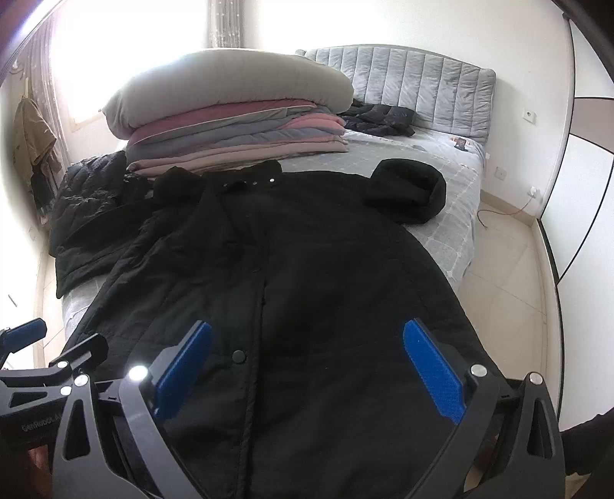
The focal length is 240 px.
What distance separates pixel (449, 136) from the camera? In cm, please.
127.6 centimeters

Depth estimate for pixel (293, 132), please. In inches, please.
30.5 inches

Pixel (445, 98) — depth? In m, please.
1.206 meters

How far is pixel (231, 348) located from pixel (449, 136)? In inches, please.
69.0 inches

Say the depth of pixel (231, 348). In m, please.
0.261 meters

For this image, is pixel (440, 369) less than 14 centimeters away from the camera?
yes

